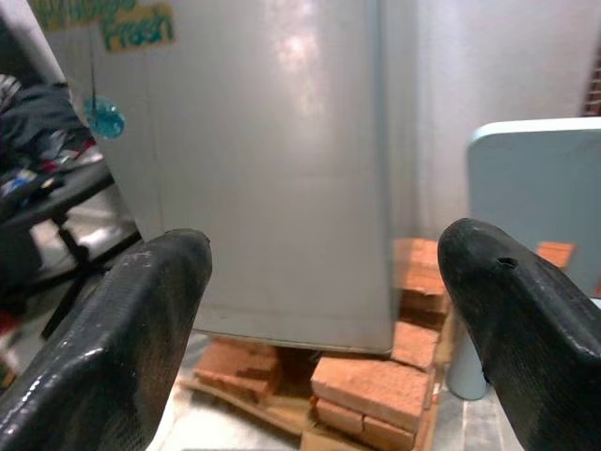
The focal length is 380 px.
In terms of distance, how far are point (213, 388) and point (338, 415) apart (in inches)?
12.33

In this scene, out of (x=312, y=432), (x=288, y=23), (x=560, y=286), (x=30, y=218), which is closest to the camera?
(x=560, y=286)

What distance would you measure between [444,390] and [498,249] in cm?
85.2

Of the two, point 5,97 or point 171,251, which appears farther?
point 5,97

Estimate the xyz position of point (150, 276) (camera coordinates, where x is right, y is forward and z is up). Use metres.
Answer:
(-0.028, 0.069, -0.009)

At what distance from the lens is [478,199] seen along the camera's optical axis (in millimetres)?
545

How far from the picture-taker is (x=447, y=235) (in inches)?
3.86

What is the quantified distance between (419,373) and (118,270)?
66.7 centimetres

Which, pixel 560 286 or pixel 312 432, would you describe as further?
pixel 312 432

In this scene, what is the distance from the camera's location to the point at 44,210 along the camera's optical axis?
1.054 metres

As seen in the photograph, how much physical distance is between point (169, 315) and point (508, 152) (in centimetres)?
51.7

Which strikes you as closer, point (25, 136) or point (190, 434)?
point (190, 434)

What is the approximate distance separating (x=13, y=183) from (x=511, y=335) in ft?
4.279

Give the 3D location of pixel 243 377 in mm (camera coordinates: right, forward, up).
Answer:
(-130, 836, -327)

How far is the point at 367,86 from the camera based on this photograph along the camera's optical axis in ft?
1.176

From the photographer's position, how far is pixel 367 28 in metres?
0.330

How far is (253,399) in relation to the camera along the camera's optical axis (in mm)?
831

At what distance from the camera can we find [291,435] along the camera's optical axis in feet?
2.553

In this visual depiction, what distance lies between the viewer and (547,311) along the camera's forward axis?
62 millimetres

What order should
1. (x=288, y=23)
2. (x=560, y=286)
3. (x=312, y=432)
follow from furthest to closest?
(x=312, y=432) > (x=288, y=23) > (x=560, y=286)

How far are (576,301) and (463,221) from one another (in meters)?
0.038

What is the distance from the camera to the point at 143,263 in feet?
0.237

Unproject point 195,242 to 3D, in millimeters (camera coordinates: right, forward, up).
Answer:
(-26, 92, -3)
